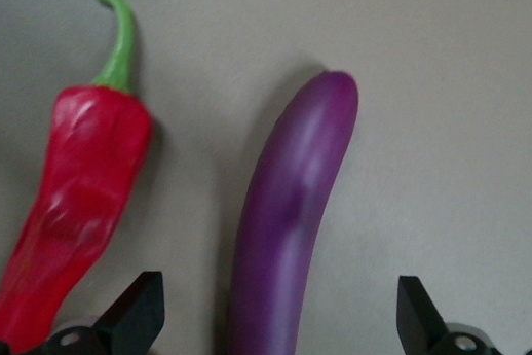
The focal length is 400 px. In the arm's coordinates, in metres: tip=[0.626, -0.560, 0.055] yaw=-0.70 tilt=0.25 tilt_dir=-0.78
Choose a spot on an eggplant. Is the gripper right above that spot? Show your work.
Eggplant: pixel (282, 235)
Spot straight below the gripper: (273, 279)
Offset right in the picture ~ 0.005 m
Offset up in the picture ~ 0.020 m
Picture right, in the arm's axes = (cos(yaw), sin(yaw)) = (cos(-0.70), sin(-0.70)) = (0.765, -0.644)
Picture up, in the arm's axes = (-sin(yaw), cos(yaw)) = (0.644, 0.765)
Move = offset right * picture right + offset up * picture up = 0.005 * (0.765, -0.644) + 0.020 * (0.644, 0.765) = (0.017, 0.012) m
Target = tip + move = (0.626, -0.560) + (0.017, 0.012) = (0.643, -0.548) m
Distance to move = sqrt(0.017**2 + 0.012**2) = 0.021 m
Lined up (within 0.02 m)? 0.021 >= 0.02, so no
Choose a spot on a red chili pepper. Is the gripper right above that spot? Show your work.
Red chili pepper: pixel (76, 189)
Spot straight below the gripper: (273, 279)
Offset right in the picture ~ -0.081 m
Offset up in the picture ~ 0.046 m
Picture right, in the arm's axes = (cos(yaw), sin(yaw)) = (cos(-0.70), sin(-0.70)) = (0.765, -0.644)
Picture up, in the arm's axes = (-sin(yaw), cos(yaw)) = (0.644, 0.765)
Move = offset right * picture right + offset up * picture up = -0.081 * (0.765, -0.644) + 0.046 * (0.644, 0.765) = (-0.032, 0.087) m
Target = tip + move = (0.626, -0.560) + (-0.032, 0.087) = (0.594, -0.473) m
Distance to move = sqrt((-0.032)**2 + 0.087**2) = 0.093 m
Lined up (within 0.02 m)? 0.093 >= 0.02, so no
